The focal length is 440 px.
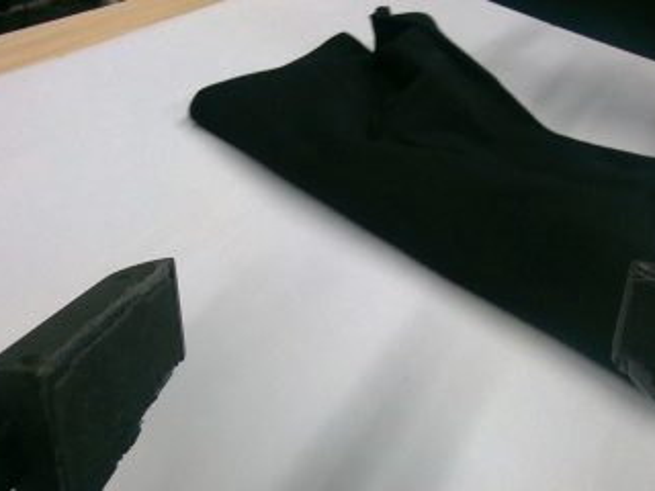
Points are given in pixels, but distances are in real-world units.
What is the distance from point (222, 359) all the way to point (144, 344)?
120 mm

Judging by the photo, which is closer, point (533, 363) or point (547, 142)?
point (533, 363)

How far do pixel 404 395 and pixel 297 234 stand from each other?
101mm

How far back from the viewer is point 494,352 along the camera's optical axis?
0.666ft

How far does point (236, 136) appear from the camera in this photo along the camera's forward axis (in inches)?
10.97

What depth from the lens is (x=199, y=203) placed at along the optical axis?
0.25m

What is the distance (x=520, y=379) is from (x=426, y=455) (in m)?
0.06

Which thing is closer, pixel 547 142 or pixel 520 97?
pixel 547 142

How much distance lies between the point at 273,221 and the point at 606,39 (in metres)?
0.48

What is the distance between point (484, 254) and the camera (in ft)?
0.74

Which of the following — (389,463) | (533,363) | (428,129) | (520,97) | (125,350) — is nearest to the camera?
(125,350)

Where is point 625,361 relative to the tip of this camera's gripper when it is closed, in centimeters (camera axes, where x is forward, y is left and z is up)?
(-2.8, -4.1, -1.7)

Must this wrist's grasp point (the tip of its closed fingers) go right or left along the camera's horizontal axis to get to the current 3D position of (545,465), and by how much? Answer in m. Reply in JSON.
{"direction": "right", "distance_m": 0.069}

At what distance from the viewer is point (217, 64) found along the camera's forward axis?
0.35m

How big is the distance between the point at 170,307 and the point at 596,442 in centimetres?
18.4

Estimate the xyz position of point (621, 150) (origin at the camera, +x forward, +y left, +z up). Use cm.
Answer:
(29.9, -20.8, 6.8)

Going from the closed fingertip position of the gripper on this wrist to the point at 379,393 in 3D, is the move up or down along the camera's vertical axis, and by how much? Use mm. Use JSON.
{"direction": "down", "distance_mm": 56}

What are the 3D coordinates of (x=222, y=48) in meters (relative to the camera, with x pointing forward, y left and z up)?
(0.372, 0.087, 0.164)

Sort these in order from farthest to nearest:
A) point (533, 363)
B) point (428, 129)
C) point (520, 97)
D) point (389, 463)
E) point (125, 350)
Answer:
point (520, 97) > point (428, 129) > point (533, 363) > point (389, 463) > point (125, 350)

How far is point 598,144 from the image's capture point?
32.9 cm

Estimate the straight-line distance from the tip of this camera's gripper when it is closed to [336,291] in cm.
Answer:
10.8

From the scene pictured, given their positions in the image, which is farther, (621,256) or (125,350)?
(621,256)

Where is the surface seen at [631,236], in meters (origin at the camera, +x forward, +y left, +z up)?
(0.220, -0.158, 0.005)

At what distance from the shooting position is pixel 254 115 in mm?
276

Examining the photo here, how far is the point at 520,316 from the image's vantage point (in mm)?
215

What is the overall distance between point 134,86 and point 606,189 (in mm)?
325

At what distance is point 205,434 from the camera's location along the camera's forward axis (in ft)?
0.56
